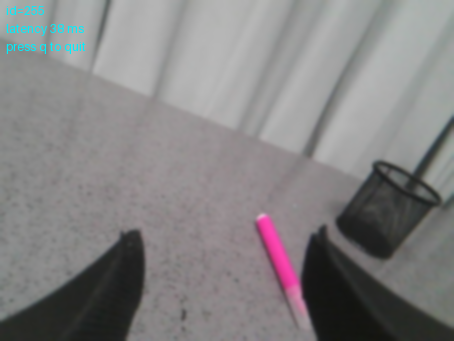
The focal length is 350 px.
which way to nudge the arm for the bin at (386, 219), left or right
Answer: right
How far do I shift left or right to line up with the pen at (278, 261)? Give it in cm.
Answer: 5.2 cm right
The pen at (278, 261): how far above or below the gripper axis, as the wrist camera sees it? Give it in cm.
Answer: 13.9 cm down
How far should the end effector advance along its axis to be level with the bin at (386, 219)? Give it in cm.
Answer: about 26.1 cm
